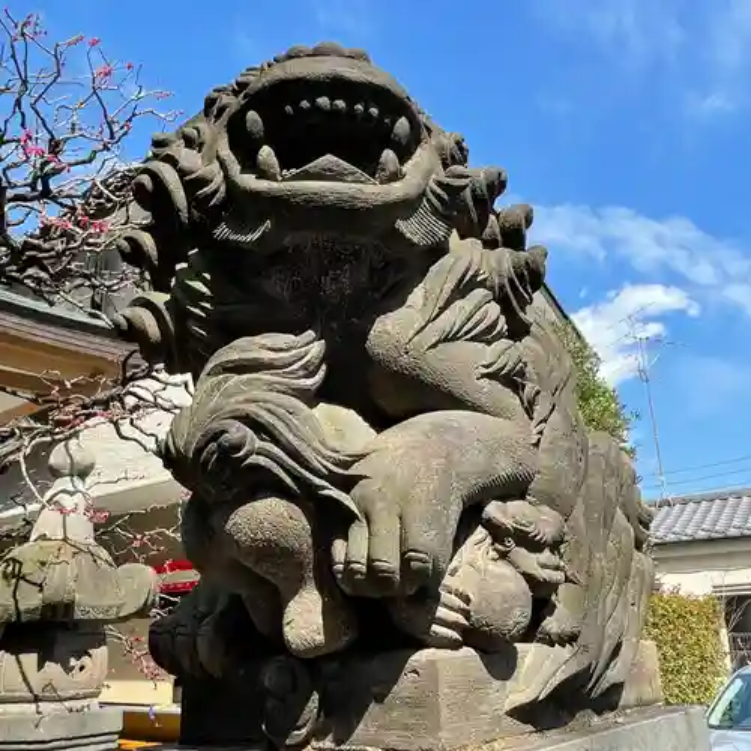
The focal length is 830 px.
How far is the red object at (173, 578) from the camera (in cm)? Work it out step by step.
Endpoints: (160, 587), (199, 576)
True size ≈ 34.4 cm
Size in the image = √((199 − 160)² + (587 − 576)²) = 41 px
Depth = focal length × true size ÷ size in the image = 830 × 34.4 ÷ 41 = 696.4 cm
